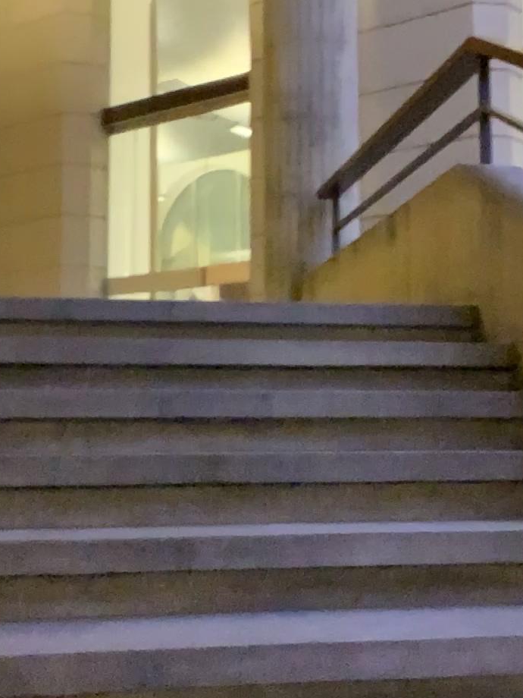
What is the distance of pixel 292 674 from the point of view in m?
2.10

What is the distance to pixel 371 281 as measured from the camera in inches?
187

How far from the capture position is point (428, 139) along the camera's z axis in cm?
456

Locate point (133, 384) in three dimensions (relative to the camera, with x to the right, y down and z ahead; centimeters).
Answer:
(-33, 9, 313)

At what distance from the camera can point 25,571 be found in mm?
2360

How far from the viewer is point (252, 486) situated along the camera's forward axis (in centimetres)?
275

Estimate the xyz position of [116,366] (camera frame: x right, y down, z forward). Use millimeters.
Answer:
(-383, 47, 3228)

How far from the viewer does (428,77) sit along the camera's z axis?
4.49 m

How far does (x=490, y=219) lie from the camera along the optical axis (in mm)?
3699

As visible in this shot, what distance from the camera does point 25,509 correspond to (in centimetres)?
258

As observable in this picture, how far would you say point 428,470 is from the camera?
9.32 feet

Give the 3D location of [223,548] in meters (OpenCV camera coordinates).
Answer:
(-0.08, 0.41, 2.50)
